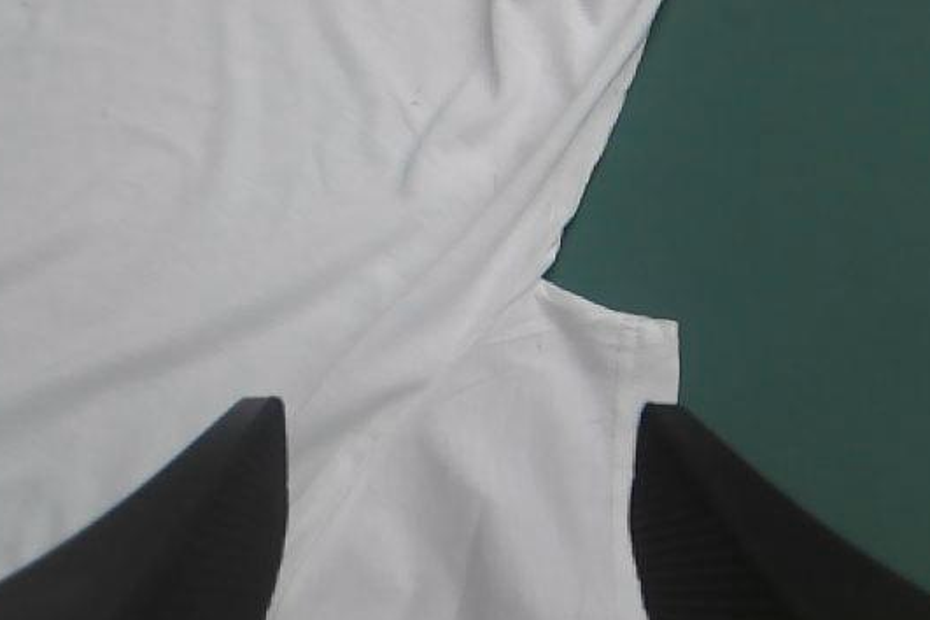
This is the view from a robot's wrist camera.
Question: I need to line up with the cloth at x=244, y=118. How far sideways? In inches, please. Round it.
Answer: left by 4 in

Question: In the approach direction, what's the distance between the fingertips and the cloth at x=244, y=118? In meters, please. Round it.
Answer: 0.29 m

